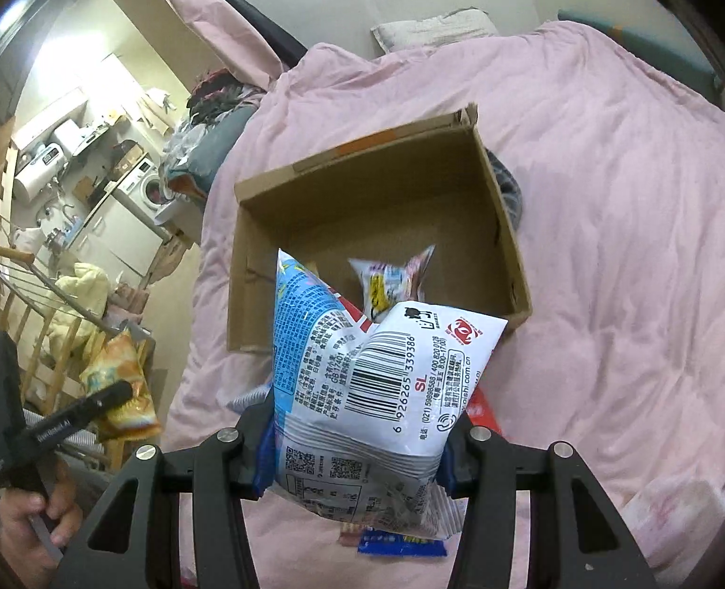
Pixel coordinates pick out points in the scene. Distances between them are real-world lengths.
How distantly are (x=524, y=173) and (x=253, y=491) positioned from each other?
0.45 metres

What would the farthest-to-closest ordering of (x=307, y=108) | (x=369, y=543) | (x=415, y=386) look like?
(x=307, y=108)
(x=369, y=543)
(x=415, y=386)

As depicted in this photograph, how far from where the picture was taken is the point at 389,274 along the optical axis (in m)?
0.27

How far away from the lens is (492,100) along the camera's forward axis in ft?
1.58

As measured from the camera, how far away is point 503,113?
0.44m

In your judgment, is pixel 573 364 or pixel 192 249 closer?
pixel 573 364

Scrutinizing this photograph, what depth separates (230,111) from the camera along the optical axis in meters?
0.76

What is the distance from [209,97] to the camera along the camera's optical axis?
0.76 metres

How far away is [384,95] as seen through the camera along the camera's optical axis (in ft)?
2.40

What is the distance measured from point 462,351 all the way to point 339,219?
316mm

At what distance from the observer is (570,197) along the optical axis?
29.1 cm

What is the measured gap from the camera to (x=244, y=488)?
59mm

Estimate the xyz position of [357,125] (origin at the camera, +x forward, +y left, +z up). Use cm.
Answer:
(65.0, 0.9, 42.9)

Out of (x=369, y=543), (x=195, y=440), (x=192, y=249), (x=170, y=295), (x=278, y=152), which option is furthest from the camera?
(x=192, y=249)

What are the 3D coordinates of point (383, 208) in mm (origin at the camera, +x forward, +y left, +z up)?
(357, -27, 109)

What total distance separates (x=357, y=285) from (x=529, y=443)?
0.25 meters

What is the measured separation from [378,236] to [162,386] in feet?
4.87

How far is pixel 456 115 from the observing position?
1.174 feet

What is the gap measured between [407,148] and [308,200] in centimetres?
13.6

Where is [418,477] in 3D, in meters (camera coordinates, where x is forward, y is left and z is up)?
(0.078, -0.018, -0.058)

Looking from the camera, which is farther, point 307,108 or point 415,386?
point 307,108

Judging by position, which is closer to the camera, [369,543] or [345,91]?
[369,543]

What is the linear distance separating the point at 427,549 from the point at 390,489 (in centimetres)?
15.2
